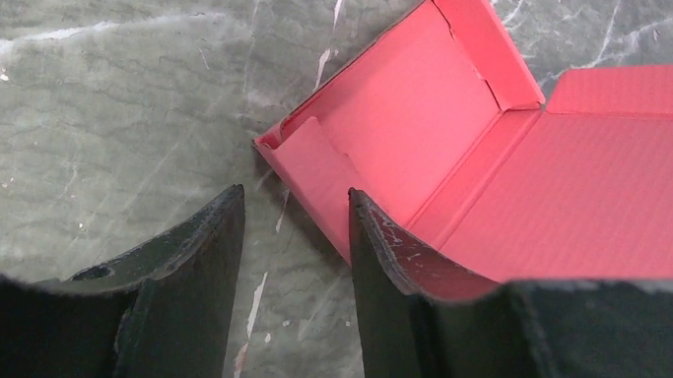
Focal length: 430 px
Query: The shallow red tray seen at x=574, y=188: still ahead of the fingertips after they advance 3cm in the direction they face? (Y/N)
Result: N
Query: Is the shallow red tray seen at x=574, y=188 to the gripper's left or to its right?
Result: right
